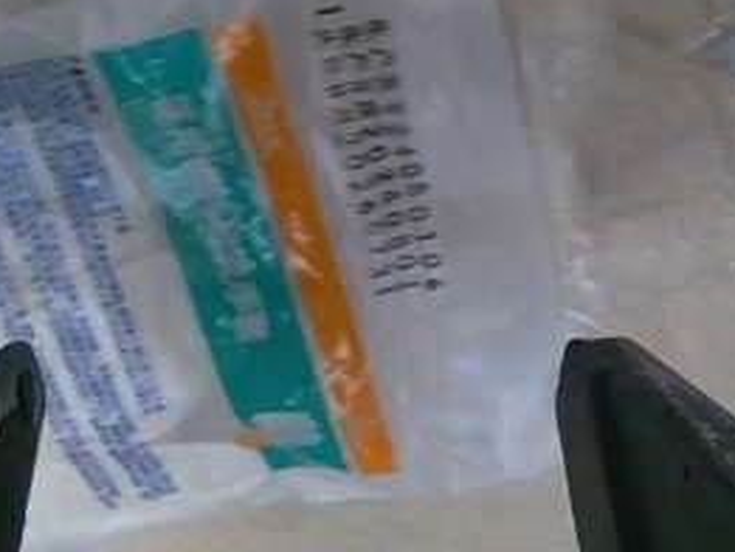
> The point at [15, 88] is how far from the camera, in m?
0.153m.
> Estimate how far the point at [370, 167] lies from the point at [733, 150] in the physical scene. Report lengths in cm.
4.8cm.
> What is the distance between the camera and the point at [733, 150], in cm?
15.6cm.
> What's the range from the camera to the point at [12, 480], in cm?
14.0cm.
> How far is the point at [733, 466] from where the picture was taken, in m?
0.104m.
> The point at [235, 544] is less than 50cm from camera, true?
Yes.
